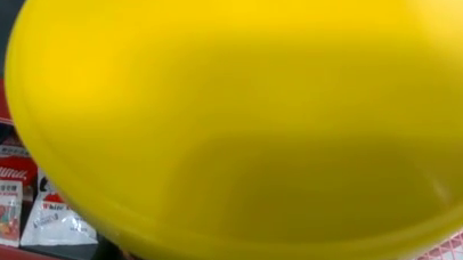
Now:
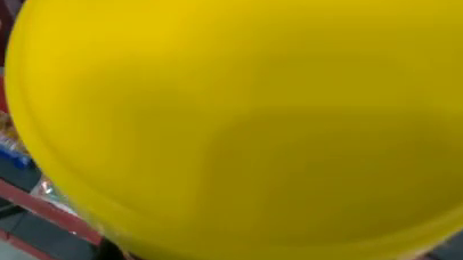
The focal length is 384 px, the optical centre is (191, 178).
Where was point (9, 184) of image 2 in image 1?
out of view
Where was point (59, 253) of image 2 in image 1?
out of view
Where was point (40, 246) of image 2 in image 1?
out of view
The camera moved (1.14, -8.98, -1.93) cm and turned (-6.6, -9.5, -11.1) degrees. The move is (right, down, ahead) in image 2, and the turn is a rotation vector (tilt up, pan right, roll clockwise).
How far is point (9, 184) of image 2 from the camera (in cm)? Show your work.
Match in image 1: out of view, so can't triangulate
Depth by eye ≈ 78.3 cm
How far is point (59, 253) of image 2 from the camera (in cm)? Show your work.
Match in image 1: out of view, so can't triangulate
Depth by eye ≈ 112.2 cm
